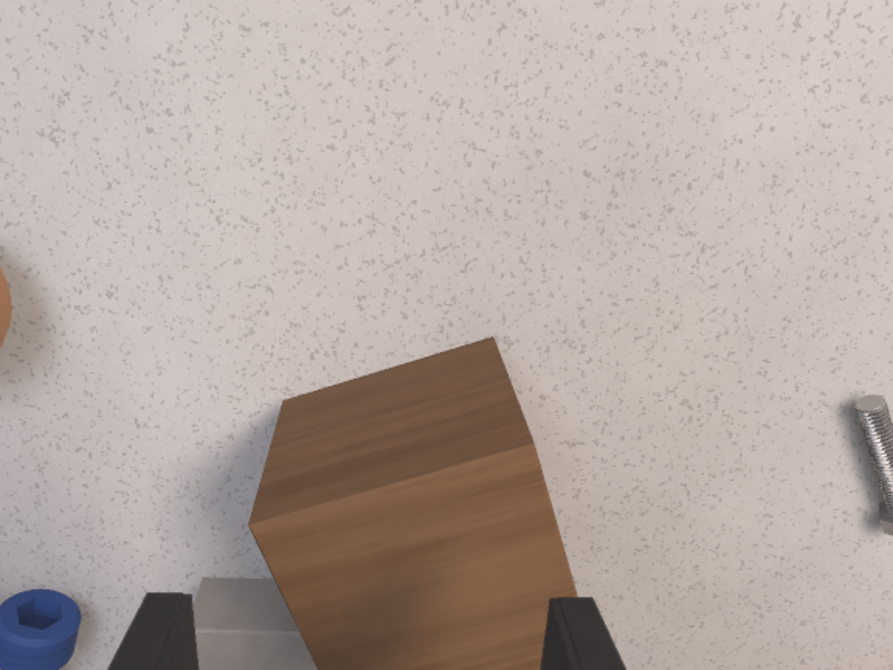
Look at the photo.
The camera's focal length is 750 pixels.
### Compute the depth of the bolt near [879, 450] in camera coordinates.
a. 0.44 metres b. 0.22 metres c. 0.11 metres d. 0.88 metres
b.

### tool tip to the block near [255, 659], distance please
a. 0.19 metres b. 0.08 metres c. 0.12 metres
c.

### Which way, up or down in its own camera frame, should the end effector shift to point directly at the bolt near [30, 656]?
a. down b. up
a.

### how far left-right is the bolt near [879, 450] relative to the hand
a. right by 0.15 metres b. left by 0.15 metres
a.

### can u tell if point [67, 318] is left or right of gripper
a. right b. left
b.

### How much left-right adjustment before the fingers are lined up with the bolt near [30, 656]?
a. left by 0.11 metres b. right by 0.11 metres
a.

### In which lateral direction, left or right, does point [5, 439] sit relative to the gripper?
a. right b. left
b.

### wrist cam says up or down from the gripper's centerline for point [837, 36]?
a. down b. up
b.

